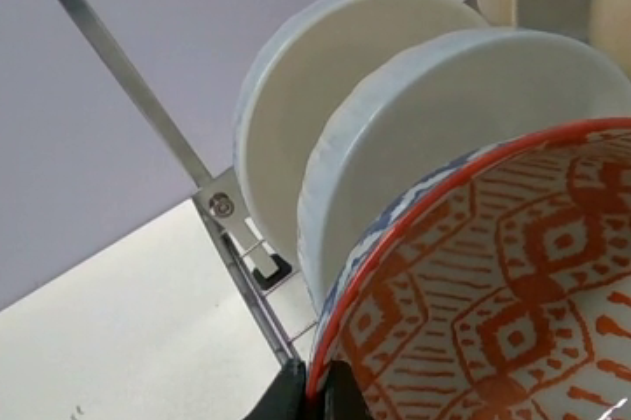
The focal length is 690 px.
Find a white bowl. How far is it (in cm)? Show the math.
Position in the image: (465, 90)
Edges: (298, 218), (586, 45)
Size in the image = √((586 − 298)² + (218 − 45)²) = 336 px
True size ≈ 10.1 cm
Depth = focal length × true size ÷ size in the image = 690 × 10.1 ÷ 336 = 20.7 cm
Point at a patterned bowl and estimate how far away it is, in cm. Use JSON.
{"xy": [570, 317], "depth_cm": 17.9}
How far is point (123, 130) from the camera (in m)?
0.48
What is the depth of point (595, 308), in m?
0.18
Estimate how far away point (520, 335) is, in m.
0.18
